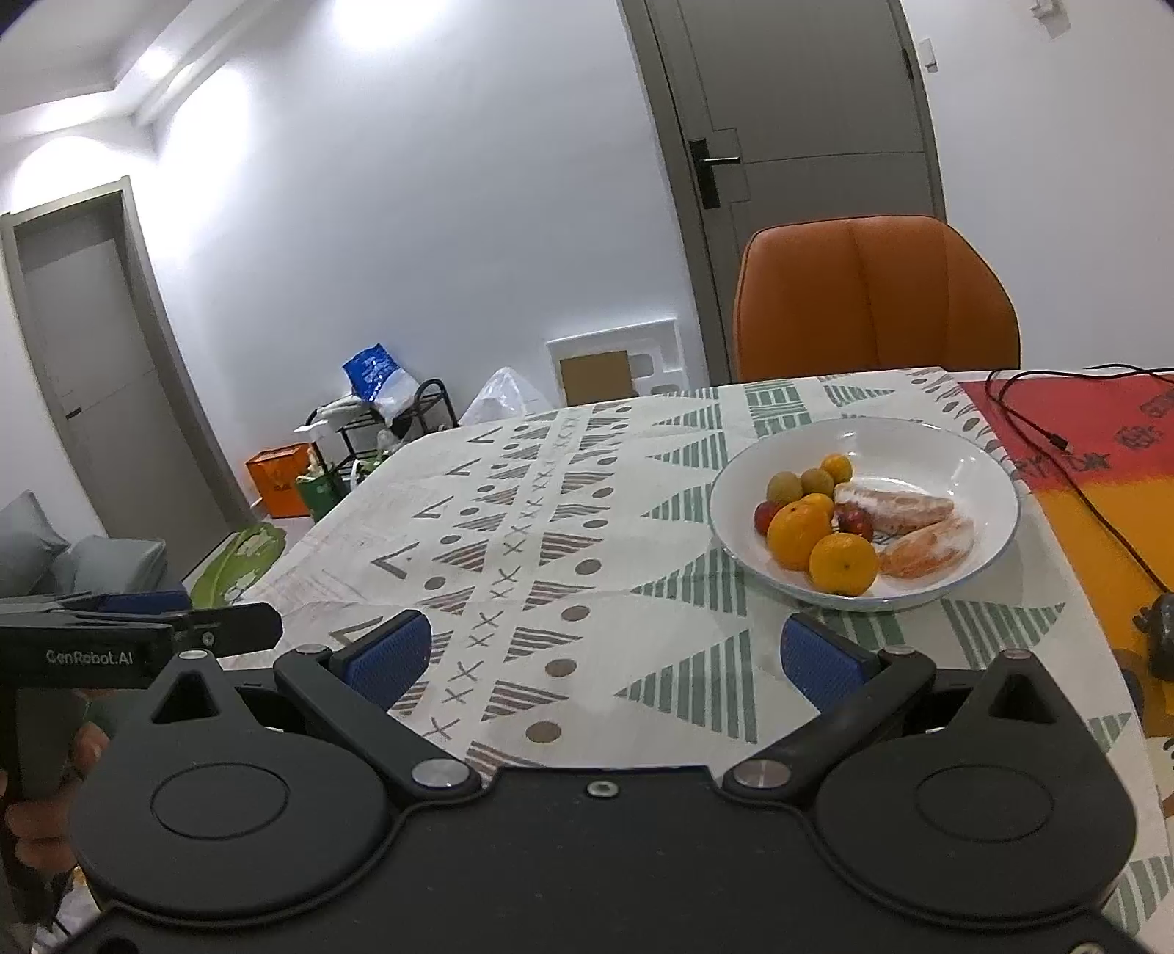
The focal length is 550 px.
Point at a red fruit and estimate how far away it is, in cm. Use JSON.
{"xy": [764, 514], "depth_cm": 34.9}
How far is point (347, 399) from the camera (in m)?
2.025
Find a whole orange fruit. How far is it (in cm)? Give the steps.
Pixel: (800, 525)
Edges: (778, 561), (814, 506)
Apparent span = sqrt((814 - 778)**2 + (561 - 506)**2) = 66 px
True span ~ 3.9 cm
Distance = focal length * true span / apparent span = 550 * 3.9 / 66 = 32.5 cm
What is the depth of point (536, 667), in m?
0.310
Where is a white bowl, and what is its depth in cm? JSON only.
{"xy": [894, 455], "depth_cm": 36.9}
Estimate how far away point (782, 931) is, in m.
0.033
